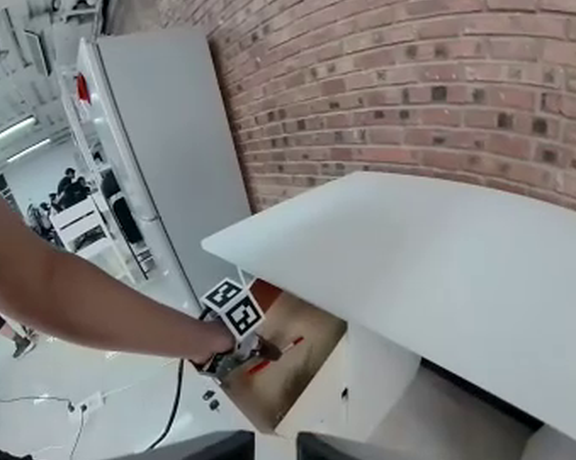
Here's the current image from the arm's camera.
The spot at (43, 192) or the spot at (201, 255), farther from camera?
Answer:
It's the spot at (43, 192).
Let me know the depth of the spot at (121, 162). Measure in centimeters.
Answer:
110.2 centimeters or so.
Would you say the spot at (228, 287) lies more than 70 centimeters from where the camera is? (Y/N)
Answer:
N
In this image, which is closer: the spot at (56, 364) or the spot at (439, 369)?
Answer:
The spot at (439, 369) is closer to the camera.
